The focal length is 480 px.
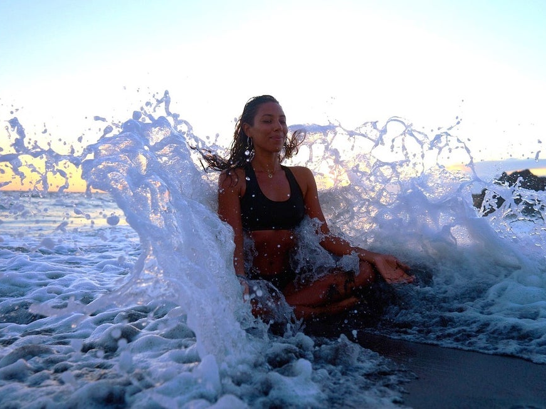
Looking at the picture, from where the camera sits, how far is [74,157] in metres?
3.21

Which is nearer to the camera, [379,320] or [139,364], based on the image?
[139,364]

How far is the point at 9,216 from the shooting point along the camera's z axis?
11121 mm

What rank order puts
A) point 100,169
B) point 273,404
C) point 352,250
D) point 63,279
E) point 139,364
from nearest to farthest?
point 273,404 < point 139,364 < point 100,169 < point 352,250 < point 63,279

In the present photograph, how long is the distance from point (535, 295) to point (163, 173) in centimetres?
283

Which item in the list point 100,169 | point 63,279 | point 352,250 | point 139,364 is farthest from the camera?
point 63,279

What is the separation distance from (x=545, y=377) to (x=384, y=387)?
31.9 inches

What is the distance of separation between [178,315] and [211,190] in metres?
1.20

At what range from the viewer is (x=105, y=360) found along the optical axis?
2.52 meters

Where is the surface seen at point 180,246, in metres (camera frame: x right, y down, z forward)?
(-0.54, 0.24, 2.82)

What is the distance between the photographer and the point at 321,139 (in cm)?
525

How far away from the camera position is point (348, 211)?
508cm

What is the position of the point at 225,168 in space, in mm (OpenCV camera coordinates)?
(-394, -301, 4004)

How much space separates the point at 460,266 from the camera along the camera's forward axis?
4.58 meters

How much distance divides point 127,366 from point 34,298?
198 centimetres

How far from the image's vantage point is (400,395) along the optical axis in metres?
2.13

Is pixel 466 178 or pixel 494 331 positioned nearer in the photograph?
pixel 494 331

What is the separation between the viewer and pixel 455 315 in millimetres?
3390

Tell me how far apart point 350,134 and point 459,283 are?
198cm

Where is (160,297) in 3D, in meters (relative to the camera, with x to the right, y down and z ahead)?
(-0.59, 0.49, 2.55)

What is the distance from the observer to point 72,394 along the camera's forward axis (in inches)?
81.8

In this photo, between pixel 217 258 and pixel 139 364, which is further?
pixel 217 258

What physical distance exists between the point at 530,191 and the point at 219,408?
3.95 meters
